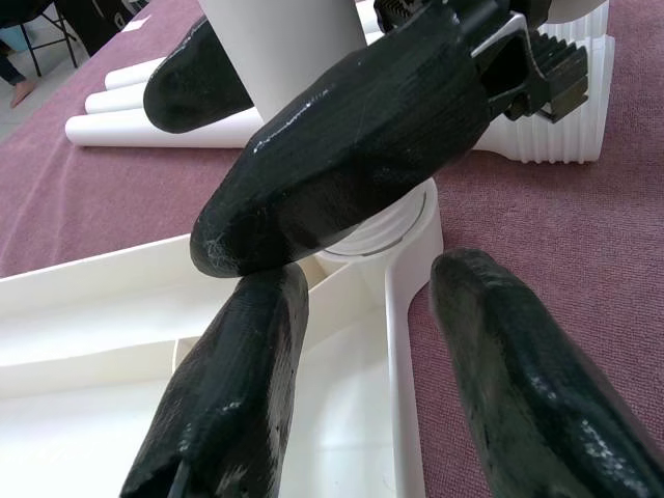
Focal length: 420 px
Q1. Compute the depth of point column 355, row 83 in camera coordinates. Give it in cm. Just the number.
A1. 6.1

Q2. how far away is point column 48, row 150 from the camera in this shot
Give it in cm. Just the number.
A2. 34.5

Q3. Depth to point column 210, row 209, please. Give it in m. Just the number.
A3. 0.075

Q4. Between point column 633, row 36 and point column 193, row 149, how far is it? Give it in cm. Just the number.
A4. 24.6

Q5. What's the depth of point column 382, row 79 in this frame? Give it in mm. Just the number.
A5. 62

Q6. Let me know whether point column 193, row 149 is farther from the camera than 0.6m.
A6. Nope

